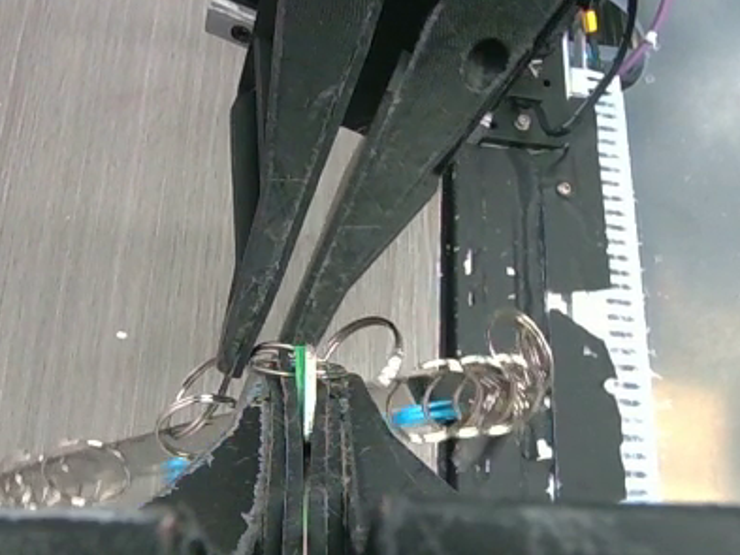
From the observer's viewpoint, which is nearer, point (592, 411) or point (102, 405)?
point (102, 405)

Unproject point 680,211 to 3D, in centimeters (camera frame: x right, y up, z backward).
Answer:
(21.4, 4.5, -52.4)

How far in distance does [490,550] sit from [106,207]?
44.8 cm

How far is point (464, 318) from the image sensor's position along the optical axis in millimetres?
466

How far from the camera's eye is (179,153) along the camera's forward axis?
46.8 centimetres

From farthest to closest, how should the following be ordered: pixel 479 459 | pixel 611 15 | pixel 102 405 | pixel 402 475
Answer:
pixel 611 15 → pixel 479 459 → pixel 102 405 → pixel 402 475

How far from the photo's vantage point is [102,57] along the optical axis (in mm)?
480

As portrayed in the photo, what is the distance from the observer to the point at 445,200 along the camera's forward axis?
1.630 ft

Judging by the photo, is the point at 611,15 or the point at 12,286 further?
the point at 611,15

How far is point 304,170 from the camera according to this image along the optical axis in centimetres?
14.5

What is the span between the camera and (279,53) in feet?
0.455

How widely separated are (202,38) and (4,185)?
0.164 m

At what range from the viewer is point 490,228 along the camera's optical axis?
1.611ft

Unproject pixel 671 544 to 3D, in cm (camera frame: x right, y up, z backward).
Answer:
(1.4, -1.2, -3.4)

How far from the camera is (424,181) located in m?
0.149

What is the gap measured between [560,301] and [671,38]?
24.4 centimetres

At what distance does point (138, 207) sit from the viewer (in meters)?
0.450

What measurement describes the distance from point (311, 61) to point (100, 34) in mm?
405

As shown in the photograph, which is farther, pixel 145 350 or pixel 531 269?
pixel 531 269

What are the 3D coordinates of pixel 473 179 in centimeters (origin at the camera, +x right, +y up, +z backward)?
(6.9, 6.5, -50.1)

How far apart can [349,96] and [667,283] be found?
0.415 metres

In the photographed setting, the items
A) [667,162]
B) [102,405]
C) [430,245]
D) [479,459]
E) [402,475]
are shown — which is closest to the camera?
[402,475]

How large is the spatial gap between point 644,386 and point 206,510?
44.0 centimetres
